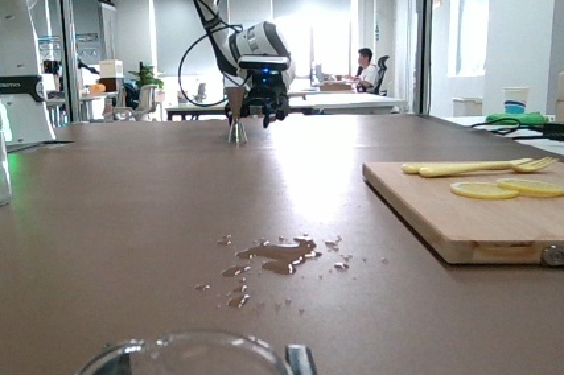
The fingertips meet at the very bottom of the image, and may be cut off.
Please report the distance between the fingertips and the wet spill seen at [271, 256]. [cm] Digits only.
20.9

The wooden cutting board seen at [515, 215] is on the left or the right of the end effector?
right

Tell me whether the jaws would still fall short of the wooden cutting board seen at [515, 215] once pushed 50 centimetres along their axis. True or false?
False.

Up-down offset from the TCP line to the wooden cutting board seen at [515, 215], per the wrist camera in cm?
1.0 up

